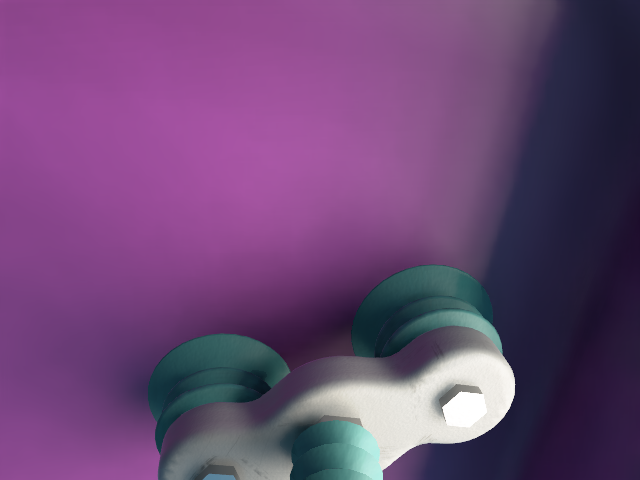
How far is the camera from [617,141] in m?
0.115

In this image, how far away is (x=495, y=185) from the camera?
0.116m

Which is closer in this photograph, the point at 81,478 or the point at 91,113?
the point at 91,113

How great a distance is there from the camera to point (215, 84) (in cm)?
10.1

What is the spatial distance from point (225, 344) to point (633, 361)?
8.3 cm

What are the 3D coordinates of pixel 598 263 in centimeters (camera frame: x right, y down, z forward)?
(6.1, 0.5, 12.4)

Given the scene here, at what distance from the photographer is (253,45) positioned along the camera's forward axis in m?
0.099

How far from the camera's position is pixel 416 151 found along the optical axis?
0.364ft

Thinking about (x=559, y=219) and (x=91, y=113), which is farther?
(x=559, y=219)

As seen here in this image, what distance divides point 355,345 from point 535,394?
0.049 metres

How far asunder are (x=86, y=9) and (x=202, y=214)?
0.133 feet

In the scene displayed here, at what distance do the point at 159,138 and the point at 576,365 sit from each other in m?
0.103

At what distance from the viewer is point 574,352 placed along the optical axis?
0.427ft

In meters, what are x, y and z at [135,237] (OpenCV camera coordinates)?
(-0.036, 0.000, 0.111)

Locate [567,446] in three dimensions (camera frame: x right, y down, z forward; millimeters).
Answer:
(57, 47, 129)

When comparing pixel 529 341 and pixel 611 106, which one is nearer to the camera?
pixel 611 106

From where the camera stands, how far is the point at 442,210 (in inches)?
4.60

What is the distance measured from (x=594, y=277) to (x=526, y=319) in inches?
0.69

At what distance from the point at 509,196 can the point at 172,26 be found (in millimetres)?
73

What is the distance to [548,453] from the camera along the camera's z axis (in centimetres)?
13.6

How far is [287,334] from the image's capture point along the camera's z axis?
0.125 meters
